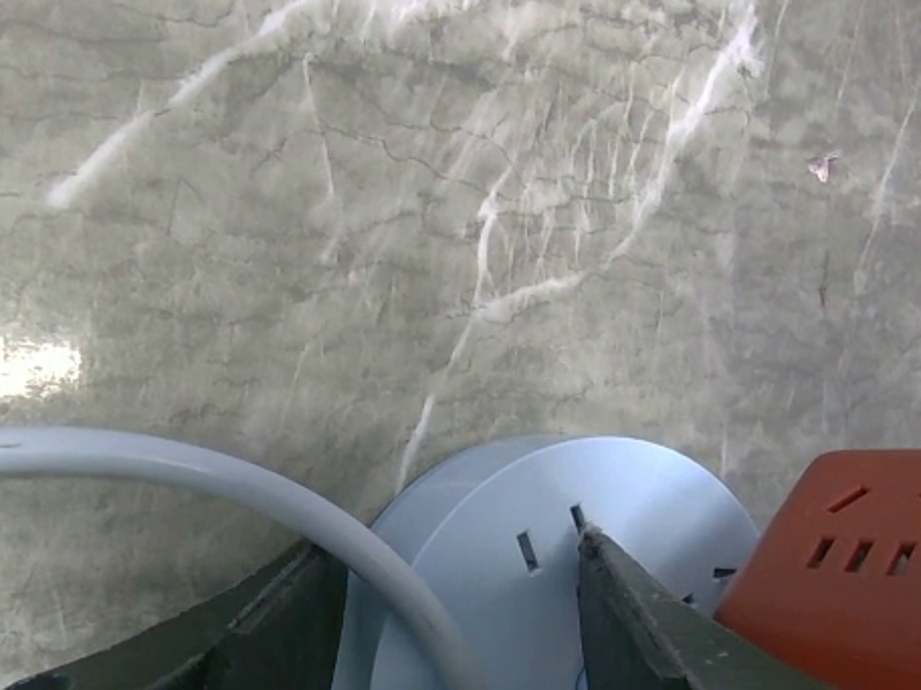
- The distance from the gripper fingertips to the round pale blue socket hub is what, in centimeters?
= 1
